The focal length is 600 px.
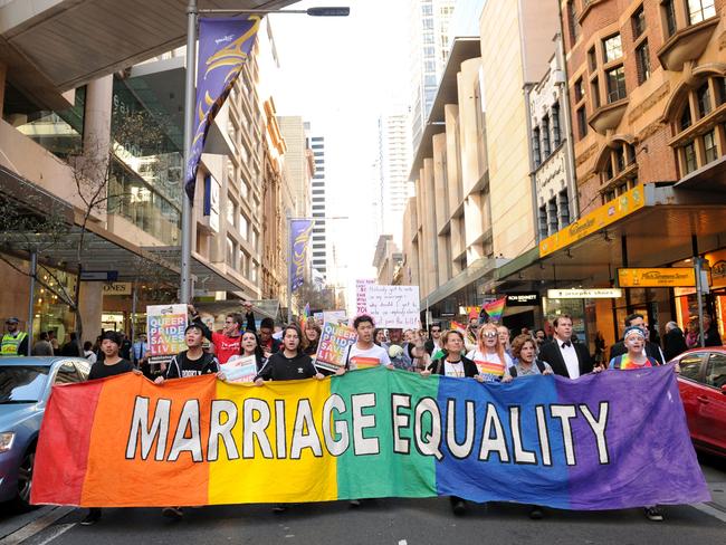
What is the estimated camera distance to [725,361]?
7449mm

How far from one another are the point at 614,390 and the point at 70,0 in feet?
50.8

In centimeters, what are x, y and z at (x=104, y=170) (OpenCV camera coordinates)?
(-688, -272, 1597)

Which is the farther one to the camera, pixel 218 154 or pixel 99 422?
pixel 218 154

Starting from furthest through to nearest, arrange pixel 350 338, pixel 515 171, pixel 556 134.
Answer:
pixel 515 171 > pixel 556 134 > pixel 350 338

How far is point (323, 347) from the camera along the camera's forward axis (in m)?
7.14

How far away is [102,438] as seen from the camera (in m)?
5.87

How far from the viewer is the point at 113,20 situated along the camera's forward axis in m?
16.0

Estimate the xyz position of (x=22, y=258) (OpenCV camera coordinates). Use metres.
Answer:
(-10.10, -0.41, 17.83)

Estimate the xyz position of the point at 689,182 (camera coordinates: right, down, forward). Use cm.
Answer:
(717, -197, 1317)

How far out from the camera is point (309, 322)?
419 inches

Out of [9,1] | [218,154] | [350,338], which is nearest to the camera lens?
[350,338]

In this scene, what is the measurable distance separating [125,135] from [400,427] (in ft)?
40.5

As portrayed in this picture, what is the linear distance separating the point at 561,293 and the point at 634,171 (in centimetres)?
498

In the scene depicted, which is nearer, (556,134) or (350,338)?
(350,338)

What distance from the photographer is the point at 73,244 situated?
613 inches

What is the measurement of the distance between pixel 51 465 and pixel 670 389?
602 cm

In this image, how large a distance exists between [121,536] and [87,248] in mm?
12555

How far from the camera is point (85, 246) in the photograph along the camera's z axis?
15867mm

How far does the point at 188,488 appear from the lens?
5.66 metres

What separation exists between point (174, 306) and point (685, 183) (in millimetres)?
11164

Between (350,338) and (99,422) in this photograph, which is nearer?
(99,422)

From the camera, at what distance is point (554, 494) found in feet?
18.2
